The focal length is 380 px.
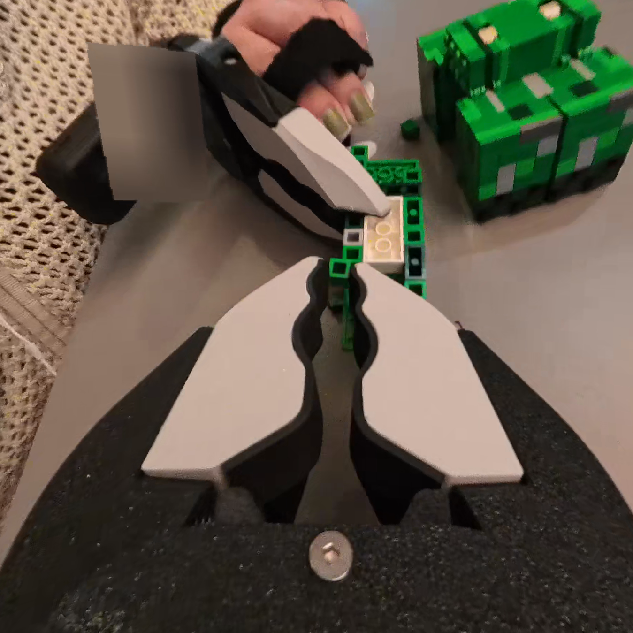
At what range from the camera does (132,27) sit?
0.284m

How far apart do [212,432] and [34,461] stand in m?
0.192

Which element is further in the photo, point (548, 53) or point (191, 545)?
point (548, 53)

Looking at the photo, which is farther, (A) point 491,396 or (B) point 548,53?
(B) point 548,53

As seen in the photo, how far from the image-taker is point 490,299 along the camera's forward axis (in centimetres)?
16.5

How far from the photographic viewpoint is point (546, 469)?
6.4cm

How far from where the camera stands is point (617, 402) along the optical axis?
0.132 metres

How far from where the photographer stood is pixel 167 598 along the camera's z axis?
49 millimetres

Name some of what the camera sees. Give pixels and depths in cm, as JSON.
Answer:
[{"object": "table", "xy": [616, 331], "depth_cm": 14.2}]

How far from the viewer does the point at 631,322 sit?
14.2 centimetres

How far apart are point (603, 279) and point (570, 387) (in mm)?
51

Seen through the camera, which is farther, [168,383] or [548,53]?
[548,53]

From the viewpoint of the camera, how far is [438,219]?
0.636 feet

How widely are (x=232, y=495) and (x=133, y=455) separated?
20 millimetres

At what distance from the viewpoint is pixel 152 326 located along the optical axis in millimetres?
225

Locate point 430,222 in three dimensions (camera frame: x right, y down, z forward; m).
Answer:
(0.061, -0.050, 0.195)

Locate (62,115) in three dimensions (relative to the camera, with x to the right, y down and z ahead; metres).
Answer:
(-0.161, -0.129, 0.242)

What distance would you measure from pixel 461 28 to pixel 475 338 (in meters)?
0.152
